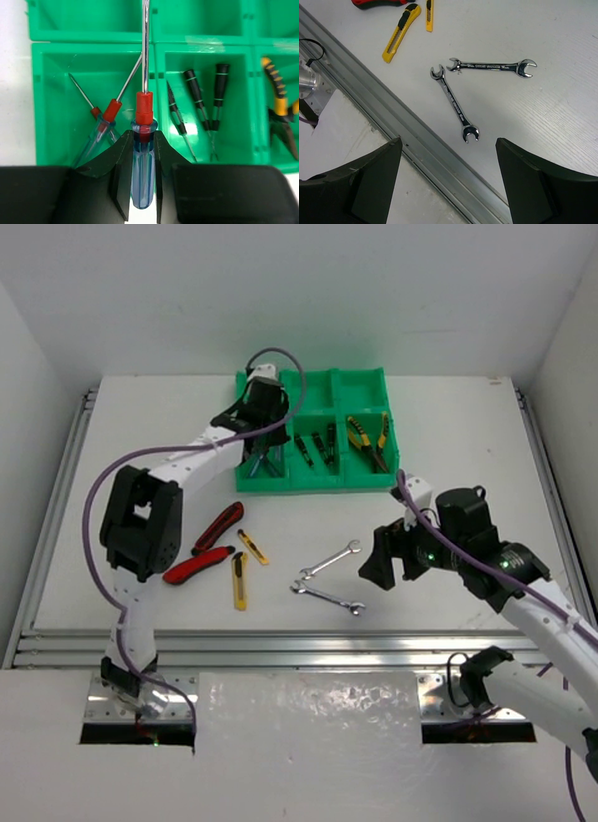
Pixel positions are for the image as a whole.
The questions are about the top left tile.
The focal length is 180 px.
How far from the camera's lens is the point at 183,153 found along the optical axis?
0.27m

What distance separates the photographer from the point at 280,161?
26.6cm

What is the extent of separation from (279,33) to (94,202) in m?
0.38

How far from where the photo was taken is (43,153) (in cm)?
16.7

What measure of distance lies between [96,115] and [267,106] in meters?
0.24

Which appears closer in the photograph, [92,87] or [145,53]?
[145,53]

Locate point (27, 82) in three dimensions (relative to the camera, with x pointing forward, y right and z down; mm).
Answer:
(238, -163, -43)

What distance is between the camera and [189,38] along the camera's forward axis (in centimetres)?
20.1

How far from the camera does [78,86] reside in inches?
9.59

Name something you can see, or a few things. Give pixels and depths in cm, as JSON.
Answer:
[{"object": "tray", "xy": [94, 44], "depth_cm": 18.3}]

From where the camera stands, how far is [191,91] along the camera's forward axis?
0.27 meters

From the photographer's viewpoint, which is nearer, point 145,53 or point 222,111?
point 145,53

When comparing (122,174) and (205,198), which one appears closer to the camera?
(205,198)

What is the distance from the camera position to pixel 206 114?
27.2 cm

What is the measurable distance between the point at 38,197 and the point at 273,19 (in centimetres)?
40.1

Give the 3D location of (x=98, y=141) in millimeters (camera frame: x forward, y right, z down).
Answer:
(217, -62, 32)

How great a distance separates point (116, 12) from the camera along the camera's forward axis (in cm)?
26.2

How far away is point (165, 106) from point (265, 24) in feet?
0.86
